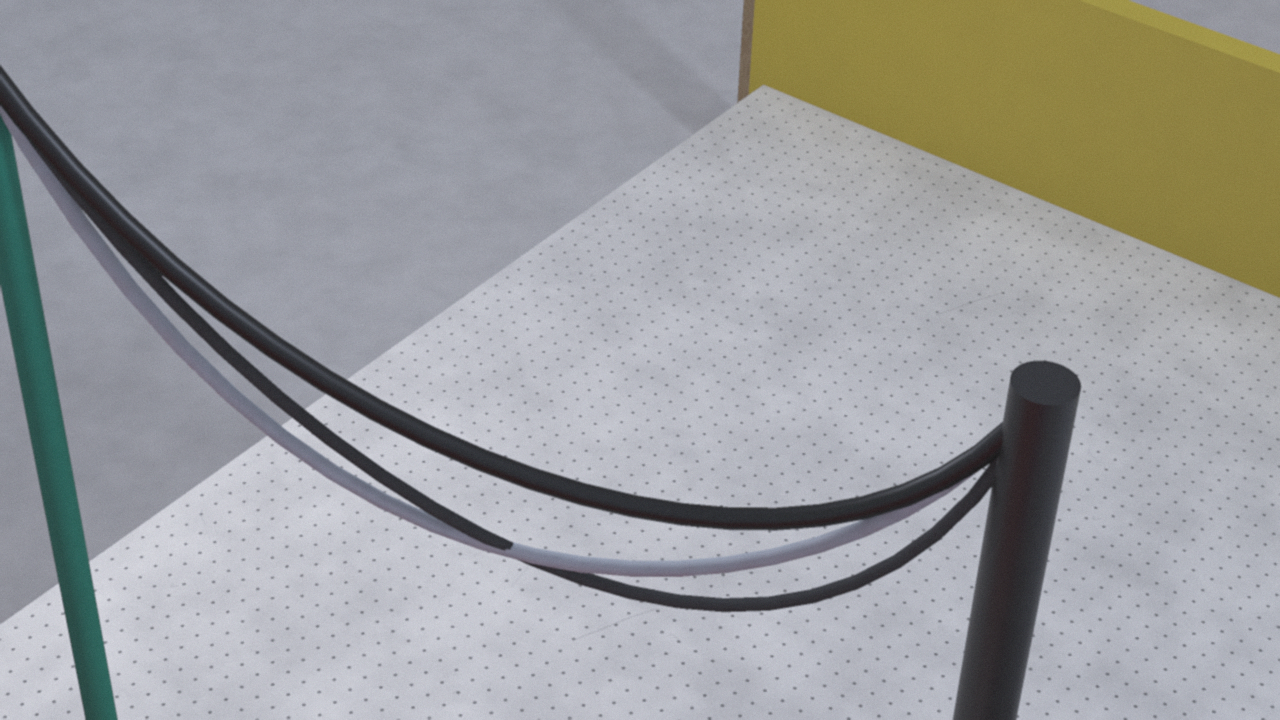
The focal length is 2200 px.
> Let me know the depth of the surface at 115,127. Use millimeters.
2696 mm
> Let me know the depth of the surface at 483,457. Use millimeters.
806 mm
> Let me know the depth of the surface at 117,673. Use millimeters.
1097 mm
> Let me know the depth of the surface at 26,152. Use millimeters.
753 mm
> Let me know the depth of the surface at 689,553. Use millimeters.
1175 mm
